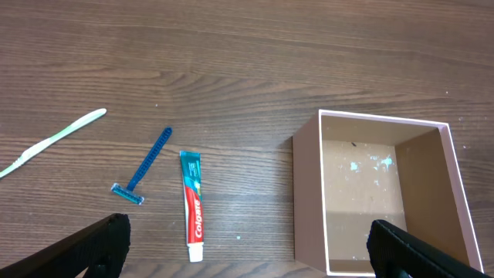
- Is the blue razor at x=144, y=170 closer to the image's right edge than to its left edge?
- no
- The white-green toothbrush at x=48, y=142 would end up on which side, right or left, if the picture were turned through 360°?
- left
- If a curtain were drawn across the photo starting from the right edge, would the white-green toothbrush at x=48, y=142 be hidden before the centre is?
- no
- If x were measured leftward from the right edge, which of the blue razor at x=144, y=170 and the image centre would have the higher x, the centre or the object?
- the object
